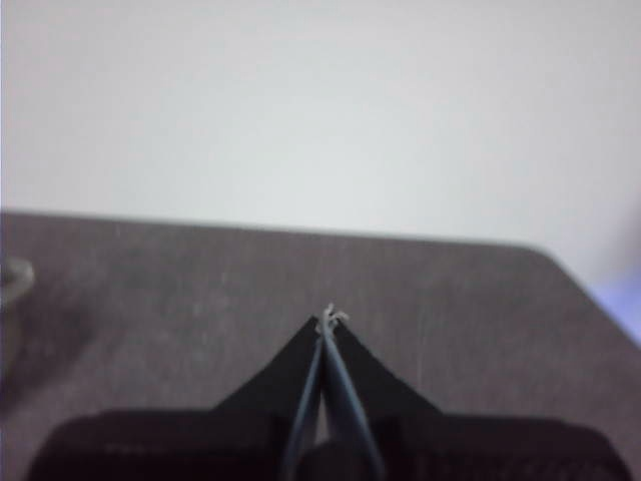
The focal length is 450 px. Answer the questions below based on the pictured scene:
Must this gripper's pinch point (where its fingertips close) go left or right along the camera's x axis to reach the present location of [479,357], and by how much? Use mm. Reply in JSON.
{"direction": "right", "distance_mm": 176}

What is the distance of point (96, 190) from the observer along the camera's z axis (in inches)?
30.76

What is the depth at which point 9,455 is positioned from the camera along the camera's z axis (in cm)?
36.2

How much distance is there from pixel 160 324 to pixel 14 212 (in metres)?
0.444

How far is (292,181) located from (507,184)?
0.362 metres

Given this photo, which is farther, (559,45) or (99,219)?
(99,219)

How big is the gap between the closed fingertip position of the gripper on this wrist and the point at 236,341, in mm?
409

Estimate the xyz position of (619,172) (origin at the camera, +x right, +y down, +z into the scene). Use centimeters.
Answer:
(48.2, -11.0, 75.2)

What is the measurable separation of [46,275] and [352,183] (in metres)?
0.470

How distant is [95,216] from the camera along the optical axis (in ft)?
2.597

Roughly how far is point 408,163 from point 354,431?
2.282 ft

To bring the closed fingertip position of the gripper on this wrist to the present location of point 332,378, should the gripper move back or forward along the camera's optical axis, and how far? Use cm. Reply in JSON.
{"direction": "back", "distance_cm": 2.5}

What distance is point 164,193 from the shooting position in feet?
2.564

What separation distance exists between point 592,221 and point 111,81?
82.7 cm

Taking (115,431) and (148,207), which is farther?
(148,207)

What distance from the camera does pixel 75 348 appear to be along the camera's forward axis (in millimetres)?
486

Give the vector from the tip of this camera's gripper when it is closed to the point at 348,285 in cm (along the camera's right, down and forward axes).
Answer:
(2.8, 4.1, 51.8)

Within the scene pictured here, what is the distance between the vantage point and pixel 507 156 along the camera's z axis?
0.742 m

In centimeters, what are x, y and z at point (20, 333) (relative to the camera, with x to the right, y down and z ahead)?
(-29.4, 9.0, 43.3)

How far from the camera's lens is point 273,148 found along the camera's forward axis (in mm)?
741

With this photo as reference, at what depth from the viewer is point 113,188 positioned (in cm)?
78.0

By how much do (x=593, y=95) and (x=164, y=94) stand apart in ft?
2.165

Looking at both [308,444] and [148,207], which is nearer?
[308,444]

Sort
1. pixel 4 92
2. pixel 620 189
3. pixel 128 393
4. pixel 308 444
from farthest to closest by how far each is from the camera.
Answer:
1. pixel 620 189
2. pixel 4 92
3. pixel 128 393
4. pixel 308 444

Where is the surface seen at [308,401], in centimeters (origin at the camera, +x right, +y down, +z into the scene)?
(-0.4, 3.5, 9.6)

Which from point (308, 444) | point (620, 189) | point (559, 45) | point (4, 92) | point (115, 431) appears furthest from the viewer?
point (620, 189)

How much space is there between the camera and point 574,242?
811 mm
